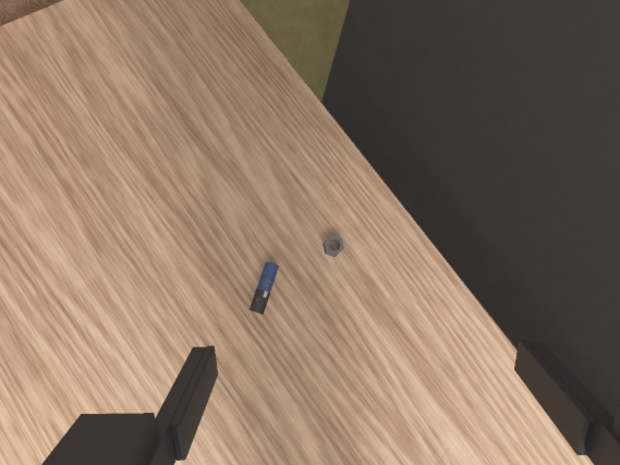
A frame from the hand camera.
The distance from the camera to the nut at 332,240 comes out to 39.2 centimetres.
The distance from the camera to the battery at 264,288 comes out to 36.3 centimetres.
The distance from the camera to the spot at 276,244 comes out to 39.0 centimetres.
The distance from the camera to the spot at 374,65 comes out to 84.9 centimetres.
